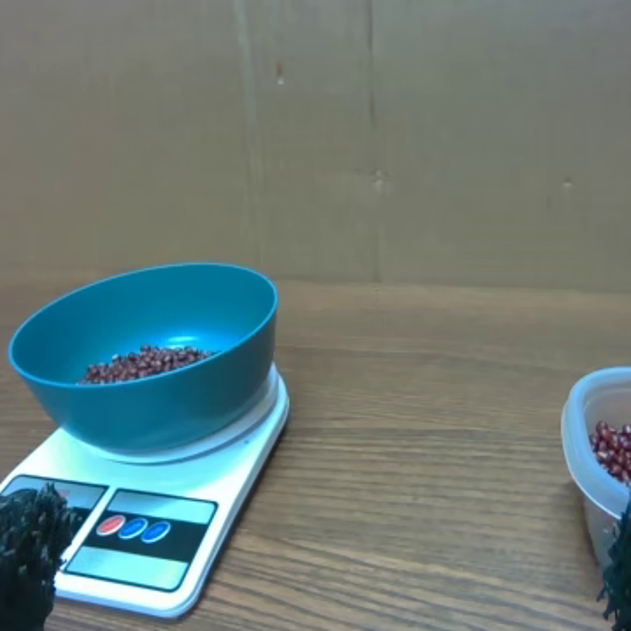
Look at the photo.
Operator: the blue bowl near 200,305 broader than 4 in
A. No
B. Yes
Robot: B.
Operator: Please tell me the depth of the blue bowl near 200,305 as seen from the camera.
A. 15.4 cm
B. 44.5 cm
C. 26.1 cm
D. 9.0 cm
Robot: B.
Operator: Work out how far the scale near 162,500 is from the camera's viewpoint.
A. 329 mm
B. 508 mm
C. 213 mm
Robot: A.
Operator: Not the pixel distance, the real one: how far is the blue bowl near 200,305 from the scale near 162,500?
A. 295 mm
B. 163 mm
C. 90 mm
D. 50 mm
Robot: B.
